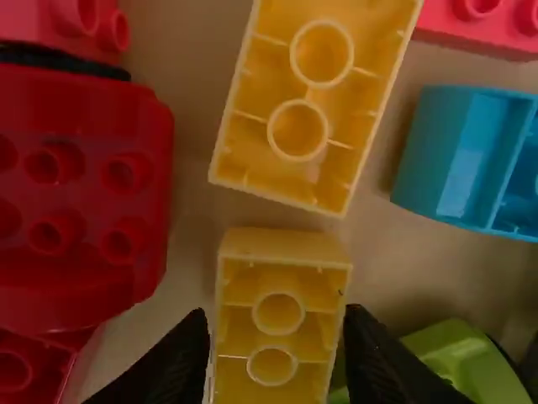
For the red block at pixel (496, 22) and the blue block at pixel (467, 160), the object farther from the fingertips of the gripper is the red block.
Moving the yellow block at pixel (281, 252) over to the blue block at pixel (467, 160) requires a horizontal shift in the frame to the right.
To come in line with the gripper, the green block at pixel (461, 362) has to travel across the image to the left.
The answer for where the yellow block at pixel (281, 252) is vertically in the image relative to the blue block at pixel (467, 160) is down.
